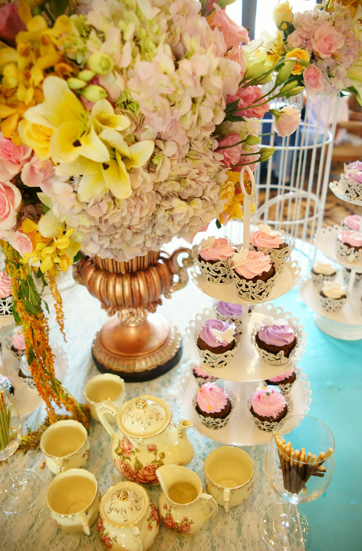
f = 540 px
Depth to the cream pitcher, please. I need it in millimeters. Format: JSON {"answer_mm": 817}
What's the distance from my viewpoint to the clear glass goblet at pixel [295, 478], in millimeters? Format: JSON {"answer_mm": 725}
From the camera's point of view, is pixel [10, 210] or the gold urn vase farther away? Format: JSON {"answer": "gold urn vase"}
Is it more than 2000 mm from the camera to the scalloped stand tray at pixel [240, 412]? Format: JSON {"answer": false}
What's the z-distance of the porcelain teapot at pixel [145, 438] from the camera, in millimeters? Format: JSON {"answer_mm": 802}
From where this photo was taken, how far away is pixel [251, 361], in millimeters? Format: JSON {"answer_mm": 885}
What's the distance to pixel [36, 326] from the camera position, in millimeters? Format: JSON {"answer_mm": 853}
